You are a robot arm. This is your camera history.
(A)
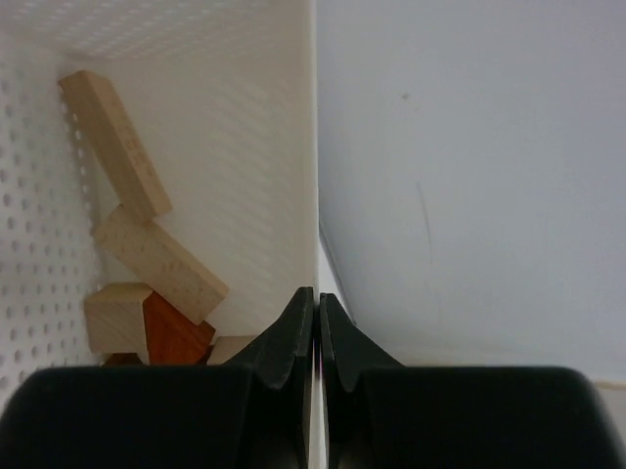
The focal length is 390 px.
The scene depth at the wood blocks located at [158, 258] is 22.5 centimeters.
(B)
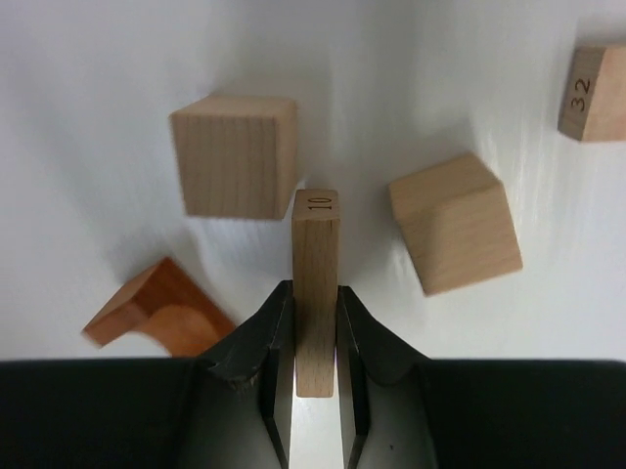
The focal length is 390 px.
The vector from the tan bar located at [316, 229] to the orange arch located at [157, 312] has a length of 7.2 centimeters.
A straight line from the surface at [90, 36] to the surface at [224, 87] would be 4.4 centimeters long.
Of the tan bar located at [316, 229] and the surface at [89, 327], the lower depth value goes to the tan bar located at [316, 229].
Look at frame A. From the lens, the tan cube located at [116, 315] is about 21.8 centimeters away.
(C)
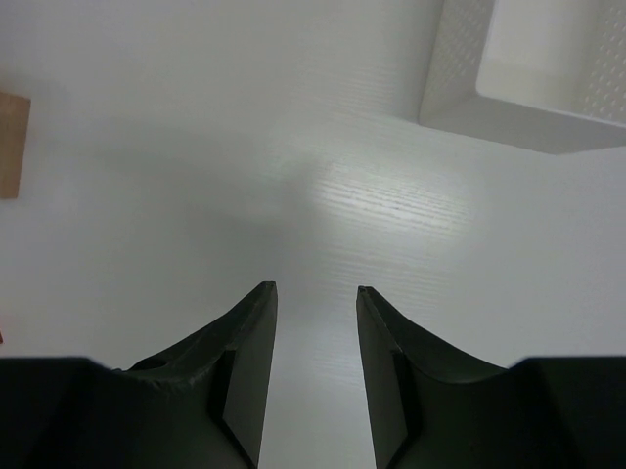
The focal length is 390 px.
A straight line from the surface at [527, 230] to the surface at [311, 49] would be 22.2 centimeters long.
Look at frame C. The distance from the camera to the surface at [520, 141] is 28.4 centimeters.
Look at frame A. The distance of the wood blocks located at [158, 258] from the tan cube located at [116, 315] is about 3.9 centimeters.
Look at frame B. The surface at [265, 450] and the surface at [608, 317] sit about 15.2 centimeters from each other.
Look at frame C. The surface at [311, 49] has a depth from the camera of 28.3 centimeters.
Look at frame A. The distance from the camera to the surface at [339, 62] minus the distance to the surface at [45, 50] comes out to 25.3 centimeters.
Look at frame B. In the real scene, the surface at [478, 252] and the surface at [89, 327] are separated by 13.7 centimeters, point to point.
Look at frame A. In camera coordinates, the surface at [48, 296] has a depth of 19.3 centimeters.
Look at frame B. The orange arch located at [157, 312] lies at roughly 14.0 centimeters from the camera.
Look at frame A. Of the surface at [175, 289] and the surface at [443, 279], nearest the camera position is the surface at [175, 289].
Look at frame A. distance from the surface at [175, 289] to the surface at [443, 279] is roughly 54.6 centimeters
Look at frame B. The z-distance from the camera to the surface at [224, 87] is 12.3 centimeters.
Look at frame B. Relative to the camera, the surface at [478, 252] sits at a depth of 11.1 centimeters.
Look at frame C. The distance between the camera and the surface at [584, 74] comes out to 29.3 centimeters.
